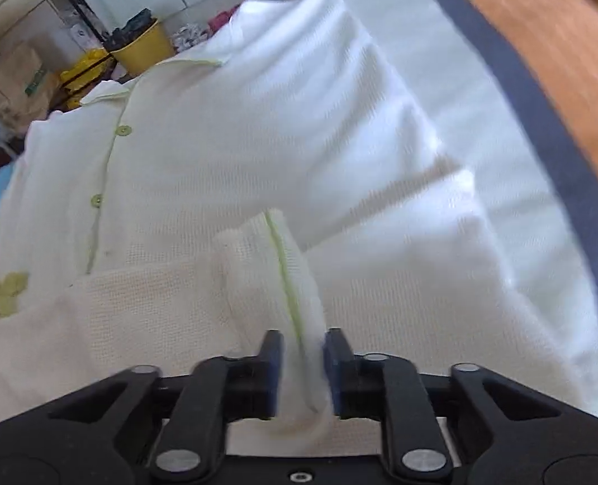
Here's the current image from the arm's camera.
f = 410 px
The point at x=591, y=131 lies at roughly 8.9 inches from the camera.
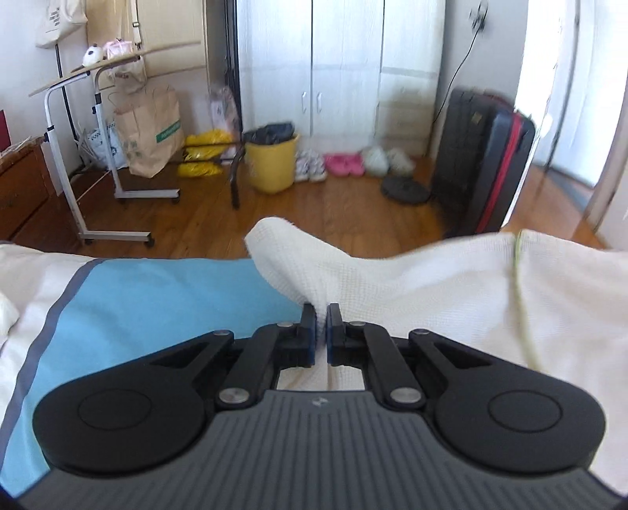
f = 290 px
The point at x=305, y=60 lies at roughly 46.0 inches from the camera.
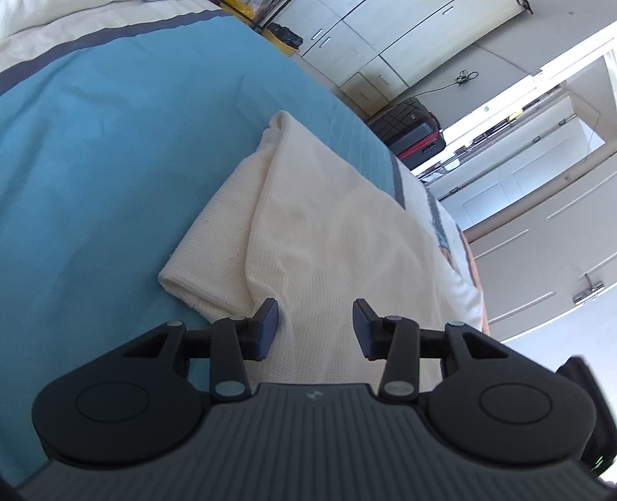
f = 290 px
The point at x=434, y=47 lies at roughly 57.9 inches from the camera.
